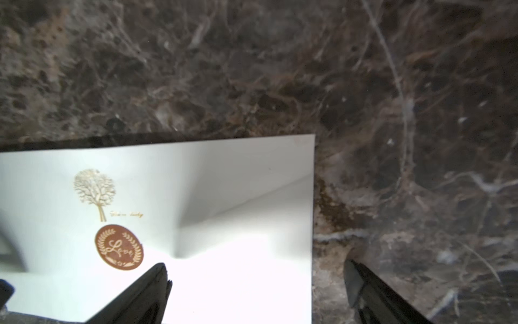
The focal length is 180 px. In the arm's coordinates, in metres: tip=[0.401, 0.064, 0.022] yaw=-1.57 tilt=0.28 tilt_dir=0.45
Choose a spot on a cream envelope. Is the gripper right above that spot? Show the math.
Cream envelope: pixel (205, 207)
Going straight down, the gripper lands at: (258, 259)
Offset right in the image ≈ -0.029 m
Offset up in the image ≈ 0.029 m
Image right, in the arm's axes = (cos(yaw), sin(yaw)) = (cos(-1.57), sin(-1.57)) = (0.001, -1.000)
Image up, in the arm's axes = (-sin(yaw), cos(yaw)) = (1.000, 0.001)
Move = offset right × image right + offset up × image up = -0.029 × (0.001, -1.000) + 0.029 × (1.000, 0.001) = (0.029, 0.029) m
New position = tip + move = (0.401, 0.064) + (0.029, 0.029) = (0.430, 0.093) m
Distance to move = √(0.029² + 0.029²) = 0.041 m
Lined up (within 0.02 m)? 0.041 ≥ 0.02, so no
